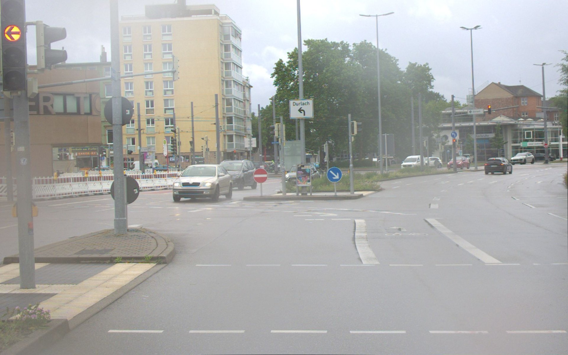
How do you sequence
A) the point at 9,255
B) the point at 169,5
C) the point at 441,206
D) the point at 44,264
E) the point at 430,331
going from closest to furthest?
the point at 430,331 < the point at 169,5 < the point at 44,264 < the point at 9,255 < the point at 441,206

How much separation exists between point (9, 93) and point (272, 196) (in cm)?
1573

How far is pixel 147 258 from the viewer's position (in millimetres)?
15069

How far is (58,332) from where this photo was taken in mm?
8612

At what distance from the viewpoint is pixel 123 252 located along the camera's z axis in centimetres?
1598

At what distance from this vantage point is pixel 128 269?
14463 millimetres

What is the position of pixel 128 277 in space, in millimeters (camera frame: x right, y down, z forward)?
(-2017, 1357, 13299)

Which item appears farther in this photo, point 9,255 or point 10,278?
point 9,255

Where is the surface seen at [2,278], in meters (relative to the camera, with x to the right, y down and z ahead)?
(-3.68, 1.37, 13.33)

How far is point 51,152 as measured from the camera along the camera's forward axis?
62.7m

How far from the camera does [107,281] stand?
42.5 feet

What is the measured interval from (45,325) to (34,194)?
4036cm

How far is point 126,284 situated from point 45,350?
15.3ft

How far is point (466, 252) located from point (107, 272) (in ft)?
20.7

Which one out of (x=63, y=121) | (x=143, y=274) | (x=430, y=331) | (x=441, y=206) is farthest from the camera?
(x=63, y=121)

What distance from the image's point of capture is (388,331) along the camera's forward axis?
363 inches

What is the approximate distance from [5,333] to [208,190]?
31.3 m

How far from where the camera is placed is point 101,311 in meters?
10.4

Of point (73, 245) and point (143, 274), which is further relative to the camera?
point (73, 245)

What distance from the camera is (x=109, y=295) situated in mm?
11630

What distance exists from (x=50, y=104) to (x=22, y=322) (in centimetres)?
5571

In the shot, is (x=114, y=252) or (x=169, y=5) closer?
(x=169, y=5)

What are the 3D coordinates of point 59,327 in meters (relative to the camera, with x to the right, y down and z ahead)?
(-1.92, 1.32, 8.76)
